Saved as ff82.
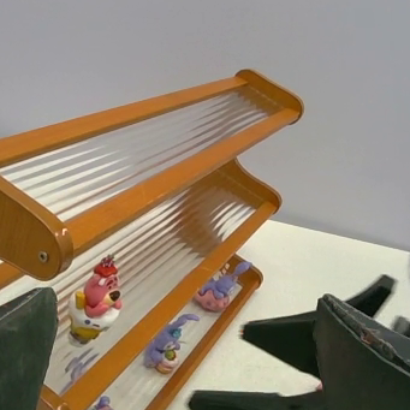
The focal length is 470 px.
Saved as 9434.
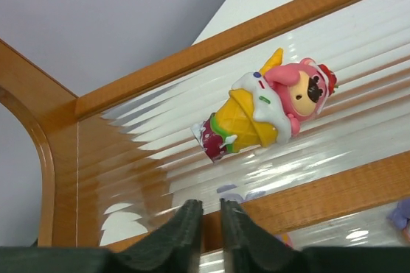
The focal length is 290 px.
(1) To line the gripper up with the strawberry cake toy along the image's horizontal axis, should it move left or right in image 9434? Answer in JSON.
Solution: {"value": "right"}
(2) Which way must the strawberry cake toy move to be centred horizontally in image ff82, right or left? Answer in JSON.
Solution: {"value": "right"}
